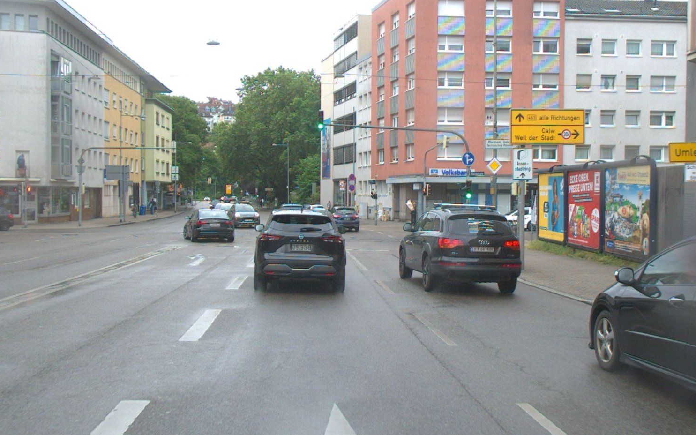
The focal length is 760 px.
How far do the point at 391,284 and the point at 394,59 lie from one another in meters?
51.5

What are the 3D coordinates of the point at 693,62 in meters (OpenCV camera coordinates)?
(8.42, -3.61, 18.30)

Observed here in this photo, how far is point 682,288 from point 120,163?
7589 centimetres

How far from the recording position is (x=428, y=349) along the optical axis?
9.06 meters

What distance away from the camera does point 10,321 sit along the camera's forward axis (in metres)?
10.6

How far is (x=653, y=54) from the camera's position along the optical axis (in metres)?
62.5

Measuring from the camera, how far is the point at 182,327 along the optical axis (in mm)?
10226

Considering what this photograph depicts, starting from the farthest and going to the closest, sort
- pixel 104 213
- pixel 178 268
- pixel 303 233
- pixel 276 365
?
pixel 104 213
pixel 178 268
pixel 303 233
pixel 276 365

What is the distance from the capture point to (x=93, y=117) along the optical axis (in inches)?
2626

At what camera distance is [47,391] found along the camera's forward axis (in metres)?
6.64

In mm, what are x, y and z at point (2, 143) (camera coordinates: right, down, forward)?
(-24559, -5009, 54062)

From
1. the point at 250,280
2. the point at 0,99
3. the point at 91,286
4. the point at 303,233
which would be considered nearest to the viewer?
the point at 303,233

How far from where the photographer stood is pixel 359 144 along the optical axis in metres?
77.7

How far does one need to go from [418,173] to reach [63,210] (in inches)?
1103

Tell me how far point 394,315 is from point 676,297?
18.5ft

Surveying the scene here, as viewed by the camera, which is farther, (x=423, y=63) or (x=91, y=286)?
(x=423, y=63)

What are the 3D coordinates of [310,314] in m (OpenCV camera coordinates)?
(-0.58, 1.46, 12.00)

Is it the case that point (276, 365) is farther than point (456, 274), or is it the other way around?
point (456, 274)

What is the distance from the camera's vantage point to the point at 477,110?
6094 cm

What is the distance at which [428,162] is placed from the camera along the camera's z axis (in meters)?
60.9

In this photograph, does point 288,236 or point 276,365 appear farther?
point 288,236

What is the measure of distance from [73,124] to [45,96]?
420 centimetres

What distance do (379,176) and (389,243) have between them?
33.9m
